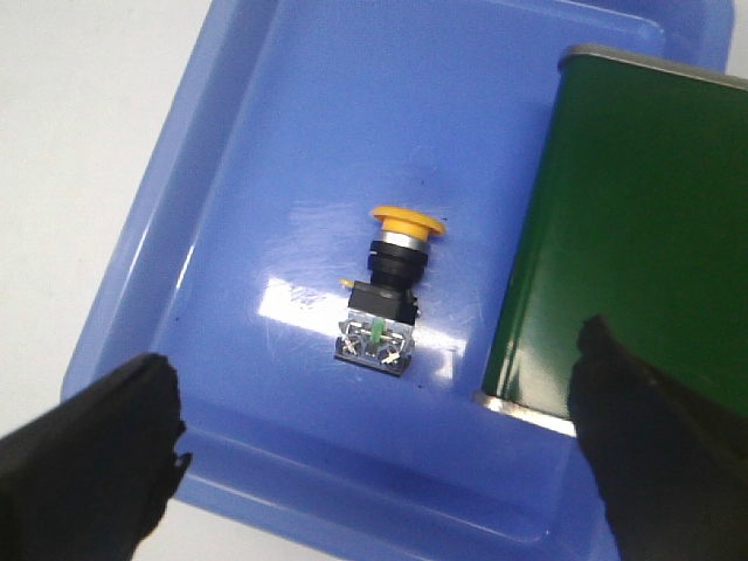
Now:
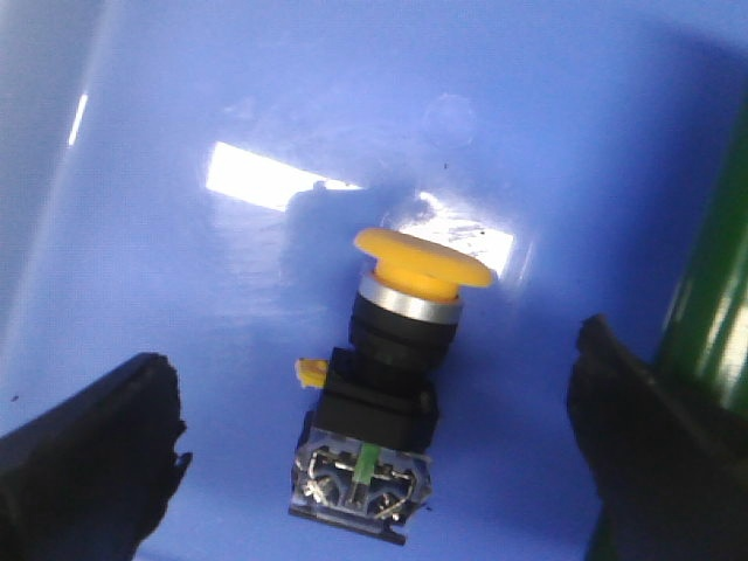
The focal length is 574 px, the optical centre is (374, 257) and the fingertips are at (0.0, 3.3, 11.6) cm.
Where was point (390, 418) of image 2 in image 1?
[390, 302]
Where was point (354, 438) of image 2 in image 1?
[370, 314]
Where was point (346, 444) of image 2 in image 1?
[366, 318]
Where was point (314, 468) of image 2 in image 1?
[348, 332]
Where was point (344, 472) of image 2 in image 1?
[365, 335]
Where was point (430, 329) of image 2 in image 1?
[412, 252]
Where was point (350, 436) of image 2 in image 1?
[367, 312]
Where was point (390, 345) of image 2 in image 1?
[390, 262]
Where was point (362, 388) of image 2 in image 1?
[375, 287]
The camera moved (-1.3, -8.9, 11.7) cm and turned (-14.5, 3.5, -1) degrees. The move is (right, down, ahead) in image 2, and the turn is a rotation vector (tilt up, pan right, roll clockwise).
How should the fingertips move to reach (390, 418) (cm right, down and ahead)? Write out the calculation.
In image 1: (390, 302)
Lens distortion: small
With the camera's turn undone = (390, 302) rotated by (14.5, -3.5, 1) degrees = (355, 156)
Parallax in y = 156 - 418 = -262 px
Pixels from centre = 156 - 257 = -101 px
Depth = (focal length * move down - pixels from centre * move ahead) / parallax = (574 * (-8.9) - (-101) * 11.7) / (-262) = (-5108.6 - (-1181.7)) / (-262) = -3926.9 / (-262) = 15.0 cm
Right of the camera = (x - centre x) * depth / focal length = (390 - 374) * 15.0 / 574 = 0.4 cm
Down from the camera = (y - centre y) * depth / focal length = (418 - 257) * 15.0 / 574 = 4.2 cm
From the fingertips = (right, down, depth) - fingertips = (0.4, 4.2, 15.0) - (0.0, 3.3, 11.6) = (0.4, 0.9, 3.4) cm
Between the fingers? no
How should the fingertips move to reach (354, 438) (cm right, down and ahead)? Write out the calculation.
In image 1: (370, 314)
Lens distortion: small
With the camera's turn undone = (370, 314) rotated by (14.5, -3.5, 1) degrees = (335, 167)
Parallax in y = 167 - 438 = -271 px
Pixels from centre = 167 - 257 = -90 px
Depth = (focal length * move down - pixels from centre * move ahead) / parallax = (574 * (-8.9) - (-90) * 11.7) / (-271) = (-5108.6 - (-1053)) / (-271) = -4055.6 / (-271) = 15.0 cm
Right of the camera = (x - centre x) * depth / focal length = (354 - 374) * 15.0 / 574 = -0.5 cm
Down from the camera = (y - centre y) * depth / focal length = (438 - 257) * 15.0 / 574 = 4.7 cm
From the fingertips = (right, down, depth) - fingertips = (-0.5, 4.7, 15.0) - (0.0, 3.3, 11.6) = (-0.5, 1.4, 3.4) cm
Between the fingers? no
